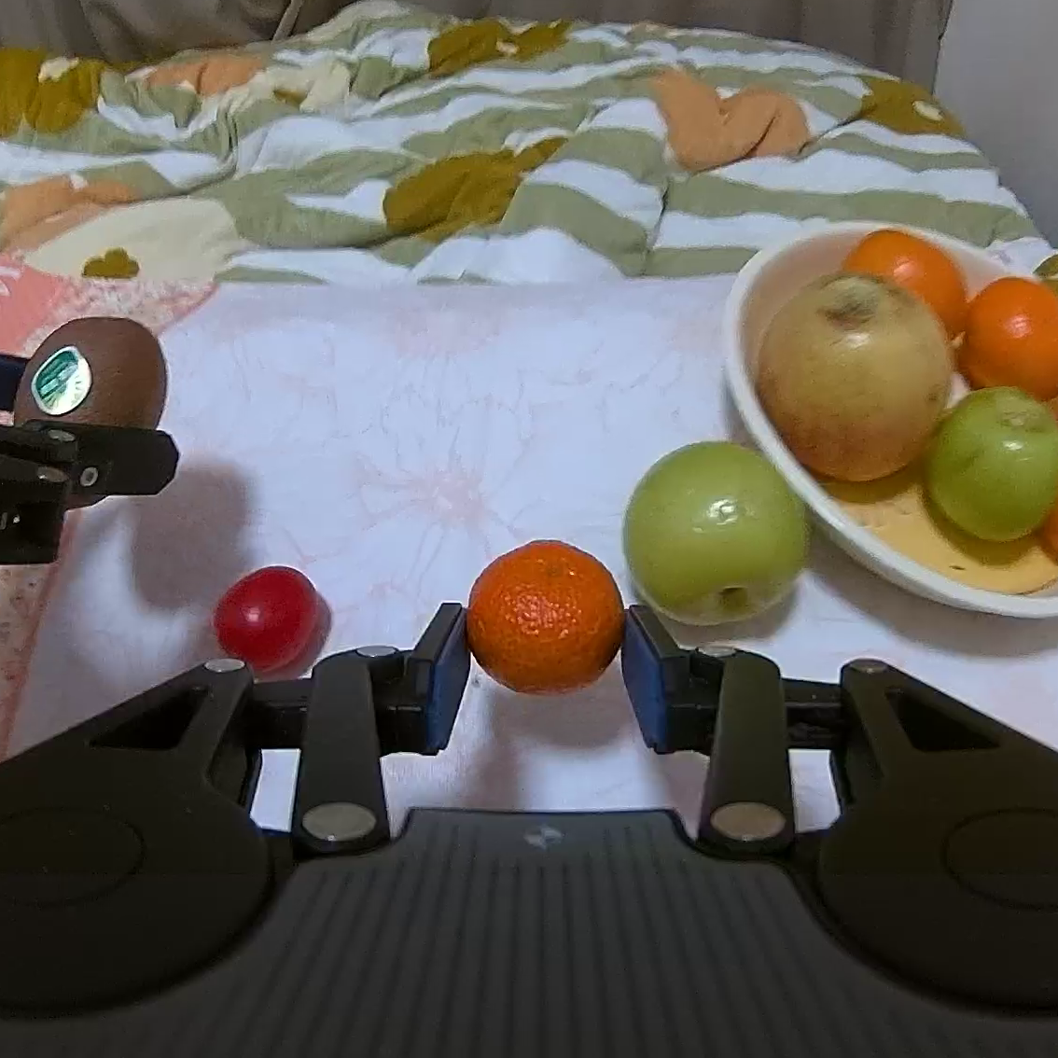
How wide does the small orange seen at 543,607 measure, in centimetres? About 3.0 centimetres.
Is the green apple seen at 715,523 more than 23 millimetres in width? yes
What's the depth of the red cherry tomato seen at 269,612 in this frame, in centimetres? Looks like 19.2 centimetres.
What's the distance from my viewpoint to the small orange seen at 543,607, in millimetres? I'd say 130 millimetres.
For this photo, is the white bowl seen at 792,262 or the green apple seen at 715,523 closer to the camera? The green apple is in front.
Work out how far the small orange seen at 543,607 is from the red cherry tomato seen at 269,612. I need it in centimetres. My estimate is 10.4 centimetres.
